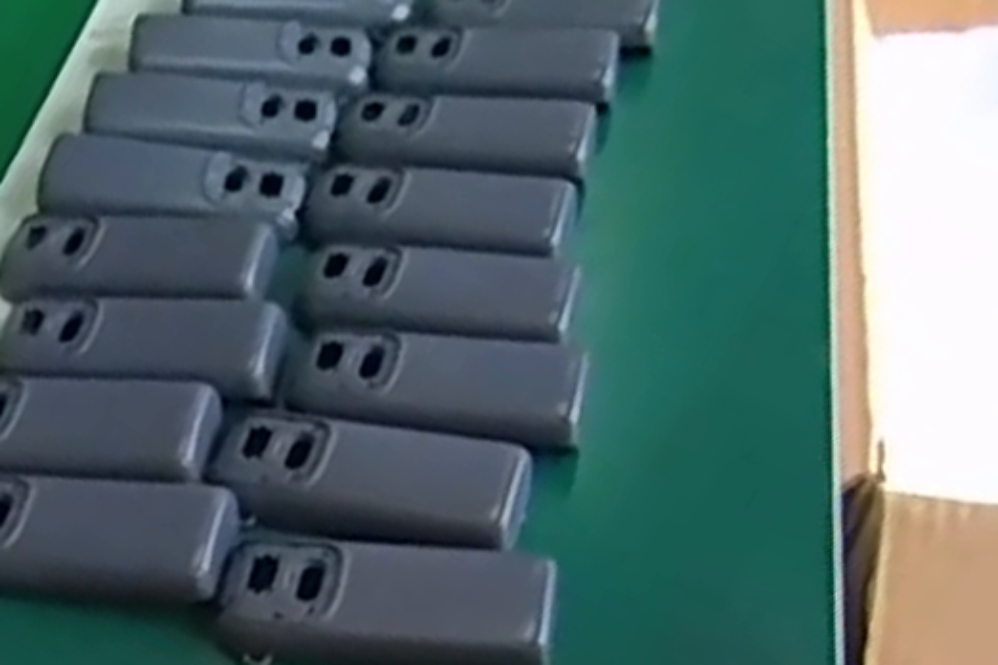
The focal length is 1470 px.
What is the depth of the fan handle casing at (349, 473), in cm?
49.5
